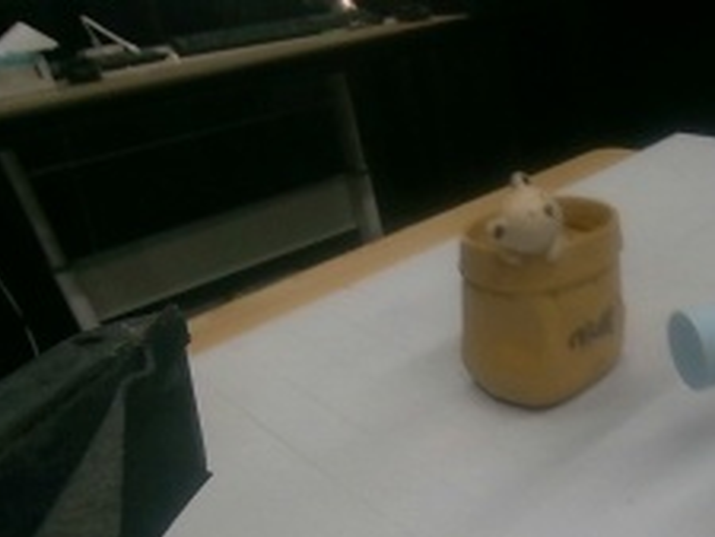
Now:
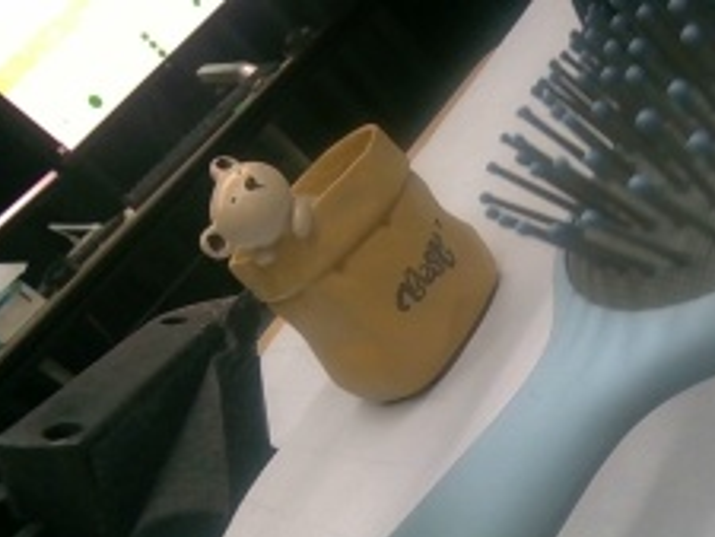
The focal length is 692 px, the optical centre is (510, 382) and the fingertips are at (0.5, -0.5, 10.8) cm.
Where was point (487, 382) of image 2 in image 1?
[601, 430]
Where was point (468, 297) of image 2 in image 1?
[605, 360]
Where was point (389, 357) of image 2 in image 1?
[537, 372]
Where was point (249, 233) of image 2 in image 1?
[523, 239]
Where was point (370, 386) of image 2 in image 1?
[504, 382]
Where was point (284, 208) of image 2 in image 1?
[550, 235]
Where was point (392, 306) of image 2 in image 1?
[565, 340]
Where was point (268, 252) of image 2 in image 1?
[518, 257]
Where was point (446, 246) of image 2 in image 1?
[613, 317]
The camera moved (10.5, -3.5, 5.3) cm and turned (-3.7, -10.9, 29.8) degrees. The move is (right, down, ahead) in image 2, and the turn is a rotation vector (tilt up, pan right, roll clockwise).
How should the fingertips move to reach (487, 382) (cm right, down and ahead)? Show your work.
In image 1: (601, 430)
Lens distortion: small
Without the rotation = (601, 430) rotated by (3.7, 10.9, -29.8) degrees = (735, 300)
Shift in x = 735 − 487 = 248 px
Pixels from centre = 735 − 510 = 225 px
Depth = (focal length × move right − pixels from centre × move ahead) / shift = (692 × 10.5 − 225 × 5.3) / 248 = (7266 − 1192.5) / 248 = 6073.5 / 248 = 24.5 cm
Right of the camera = (x − centre x) × depth / focal length = (487 − 510) × 24.5 / 692 = -0.8 cm
Down from the camera = (y − centre y) × depth / focal length = (382 − 382) × 24.5 / 692 = 0.0 cm
Offset = (right, down, depth) − fingertips = (-0.8, 0.0, 24.5) − (0.5, -0.5, 10.8) = (-1.3, 0.5, 13.7) cm
Between the fingers? no
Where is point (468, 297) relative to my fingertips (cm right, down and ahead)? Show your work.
In image 1: (605, 360)
Lens distortion: small
Without the rotation = (605, 360) rotated by (3.7, 10.9, -29.8) degrees = (702, 234)
Shift in x = 702 − 468 = 234 px
Pixels from centre = 702 − 510 = 192 px
Depth = (focal length × move right − pixels from centre × move ahead) / shift = (692 × 10.5 − 192 × 5.3) / 234 = (7266 − 1017.6) / 234 = 6248.4 / 234 = 26.7 cm
Right of the camera = (x − centre x) × depth / focal length = (468 − 510) × 26.7 / 692 = -1.6 cm
Down from the camera = (y − centre y) × depth / focal length = (297 − 382) × 26.7 / 692 = -3.3 cm
Offset = (right, down, depth) − fingertips = (-1.6, -3.3, 26.7) − (0.5, -0.5, 10.8) = (-2.1, -2.8, 15.9) cm
Between the fingers? no
